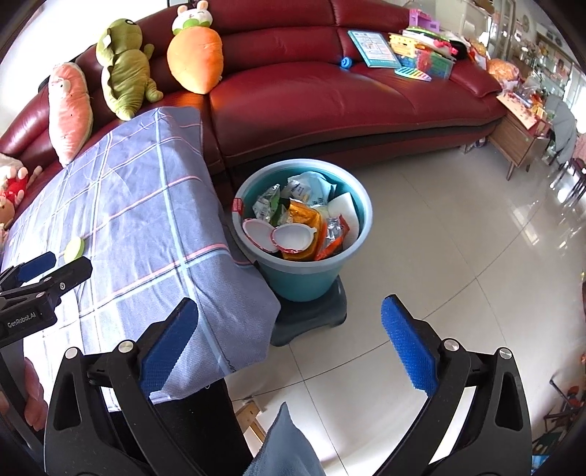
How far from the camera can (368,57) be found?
0.832 metres

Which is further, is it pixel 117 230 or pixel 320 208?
pixel 320 208

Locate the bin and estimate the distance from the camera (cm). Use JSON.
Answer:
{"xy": [304, 256], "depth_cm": 34.1}

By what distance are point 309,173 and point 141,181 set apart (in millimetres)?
325

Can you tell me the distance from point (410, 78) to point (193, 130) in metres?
0.976

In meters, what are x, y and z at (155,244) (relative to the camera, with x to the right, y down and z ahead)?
(-0.184, 0.011, 0.268)

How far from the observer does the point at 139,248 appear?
266 millimetres

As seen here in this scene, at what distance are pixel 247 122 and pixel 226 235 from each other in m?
0.409

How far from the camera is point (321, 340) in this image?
0.650 metres

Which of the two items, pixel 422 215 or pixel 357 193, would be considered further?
pixel 422 215

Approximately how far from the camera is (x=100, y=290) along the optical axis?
231 millimetres

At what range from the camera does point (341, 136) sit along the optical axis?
667 mm

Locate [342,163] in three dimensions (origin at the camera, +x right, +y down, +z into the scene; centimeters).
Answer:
(19.6, -27.1, 79.9)

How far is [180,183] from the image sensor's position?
32.6 cm

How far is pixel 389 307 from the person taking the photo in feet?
0.321

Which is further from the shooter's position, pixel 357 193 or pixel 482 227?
pixel 482 227

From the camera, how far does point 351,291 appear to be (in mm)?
727

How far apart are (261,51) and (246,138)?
0.626 metres
